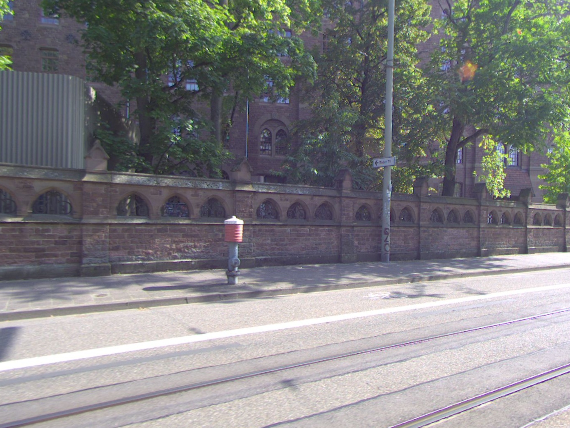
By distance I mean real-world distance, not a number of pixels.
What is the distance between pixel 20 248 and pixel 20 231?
1.12ft

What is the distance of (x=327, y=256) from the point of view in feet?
40.5

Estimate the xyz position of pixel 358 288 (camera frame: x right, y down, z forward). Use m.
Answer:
(1.64, 1.60, 8.92)

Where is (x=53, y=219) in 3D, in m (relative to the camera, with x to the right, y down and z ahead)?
(-4.78, 0.11, 8.76)

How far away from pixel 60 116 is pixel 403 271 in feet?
31.1

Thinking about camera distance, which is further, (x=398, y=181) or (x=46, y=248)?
(x=398, y=181)

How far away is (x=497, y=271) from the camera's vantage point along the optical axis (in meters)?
12.4

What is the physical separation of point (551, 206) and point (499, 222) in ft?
14.9

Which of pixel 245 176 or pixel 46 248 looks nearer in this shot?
pixel 46 248

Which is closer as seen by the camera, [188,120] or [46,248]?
[46,248]

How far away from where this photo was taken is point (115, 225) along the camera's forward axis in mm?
9374

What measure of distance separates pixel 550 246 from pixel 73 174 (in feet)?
66.9

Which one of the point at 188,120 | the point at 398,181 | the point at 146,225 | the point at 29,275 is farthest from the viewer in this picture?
the point at 398,181

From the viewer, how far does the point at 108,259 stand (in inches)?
365

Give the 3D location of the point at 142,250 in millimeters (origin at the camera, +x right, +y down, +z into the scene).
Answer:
(-3302, 821, 9691)

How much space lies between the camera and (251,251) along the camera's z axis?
437 inches

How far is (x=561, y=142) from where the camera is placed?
828 inches

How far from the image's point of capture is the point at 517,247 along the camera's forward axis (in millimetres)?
17565

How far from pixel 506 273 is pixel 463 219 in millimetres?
4400

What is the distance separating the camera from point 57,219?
877cm

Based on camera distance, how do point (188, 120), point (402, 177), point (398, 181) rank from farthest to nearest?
point (398, 181), point (402, 177), point (188, 120)

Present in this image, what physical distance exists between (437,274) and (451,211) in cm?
532

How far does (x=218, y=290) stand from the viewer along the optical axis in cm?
798
